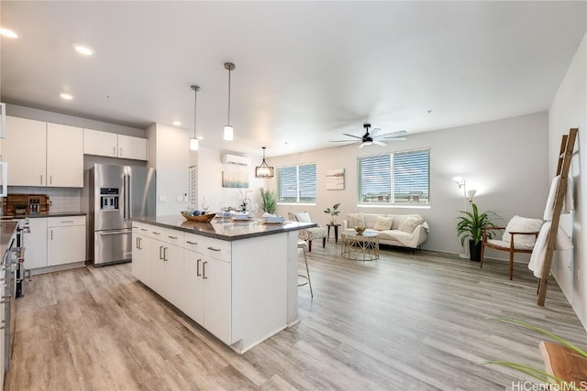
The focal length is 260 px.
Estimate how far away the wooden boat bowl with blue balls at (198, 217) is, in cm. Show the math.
Endpoints: (180, 213), (215, 215)
True size ≈ 39.2 cm
Size in the image = sqrt((215 - 180)^2 + (215 - 213)^2) = 35 px
Depth = focal length * true size / size in the image = 260 * 39.2 / 35 = 291.2 cm
